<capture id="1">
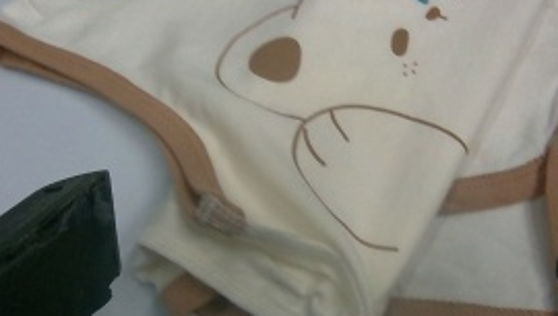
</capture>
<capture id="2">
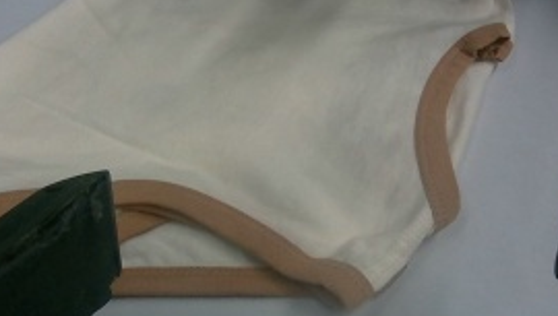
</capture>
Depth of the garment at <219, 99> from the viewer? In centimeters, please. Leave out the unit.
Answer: 20.9
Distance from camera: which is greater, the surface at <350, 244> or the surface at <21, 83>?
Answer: surface at <21, 83>
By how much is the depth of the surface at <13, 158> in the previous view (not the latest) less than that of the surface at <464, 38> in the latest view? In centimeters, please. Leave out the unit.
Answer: 5.0
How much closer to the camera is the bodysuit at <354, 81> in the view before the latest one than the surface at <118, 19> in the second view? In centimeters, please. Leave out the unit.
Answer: 7.0
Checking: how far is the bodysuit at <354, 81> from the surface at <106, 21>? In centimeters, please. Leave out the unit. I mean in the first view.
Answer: 11.3
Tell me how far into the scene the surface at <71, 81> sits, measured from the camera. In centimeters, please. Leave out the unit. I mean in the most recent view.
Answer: 22.1
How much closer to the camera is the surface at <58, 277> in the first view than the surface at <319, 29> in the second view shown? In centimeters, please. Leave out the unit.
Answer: 17.0
